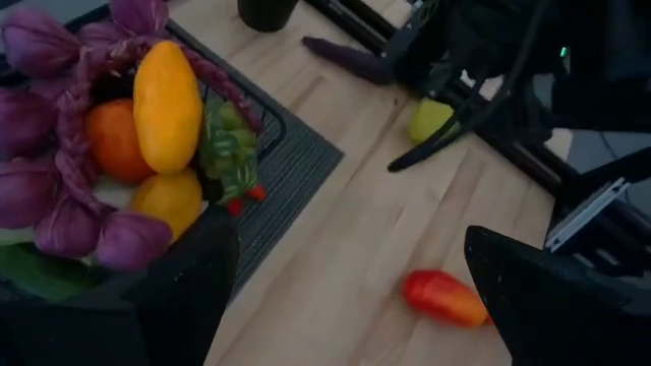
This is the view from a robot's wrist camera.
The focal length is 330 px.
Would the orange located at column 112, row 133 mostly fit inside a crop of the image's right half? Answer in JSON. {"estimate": "no"}
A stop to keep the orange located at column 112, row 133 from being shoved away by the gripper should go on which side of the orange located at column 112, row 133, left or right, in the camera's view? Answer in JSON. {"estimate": "left"}
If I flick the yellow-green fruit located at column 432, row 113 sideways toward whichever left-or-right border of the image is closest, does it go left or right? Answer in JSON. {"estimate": "right"}
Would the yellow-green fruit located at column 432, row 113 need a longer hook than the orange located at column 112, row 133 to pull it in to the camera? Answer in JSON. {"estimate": "yes"}
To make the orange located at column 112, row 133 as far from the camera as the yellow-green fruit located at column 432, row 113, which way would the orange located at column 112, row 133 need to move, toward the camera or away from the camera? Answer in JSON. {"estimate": "away from the camera"}
